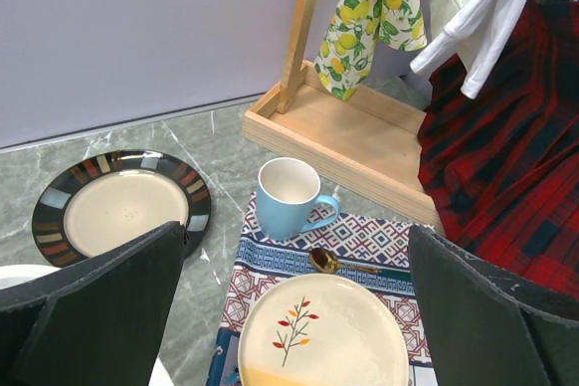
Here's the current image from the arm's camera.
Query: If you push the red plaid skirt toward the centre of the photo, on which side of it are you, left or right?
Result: right
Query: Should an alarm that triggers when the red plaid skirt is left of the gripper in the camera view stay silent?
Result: yes
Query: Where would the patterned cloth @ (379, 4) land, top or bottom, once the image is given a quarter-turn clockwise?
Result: bottom
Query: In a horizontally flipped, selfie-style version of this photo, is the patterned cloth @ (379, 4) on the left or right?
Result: left
